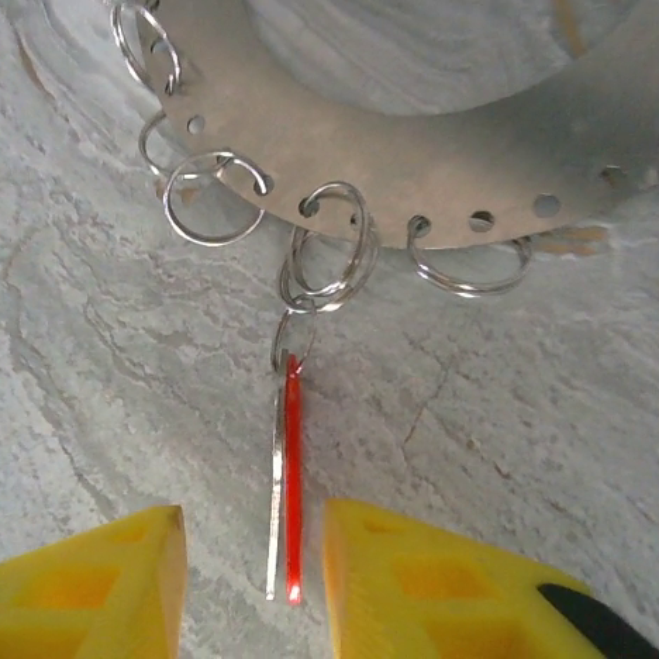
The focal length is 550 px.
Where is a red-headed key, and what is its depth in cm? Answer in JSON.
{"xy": [292, 387], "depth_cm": 12.1}
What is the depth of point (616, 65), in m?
0.10
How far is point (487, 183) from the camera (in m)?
0.11
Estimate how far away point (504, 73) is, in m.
0.11
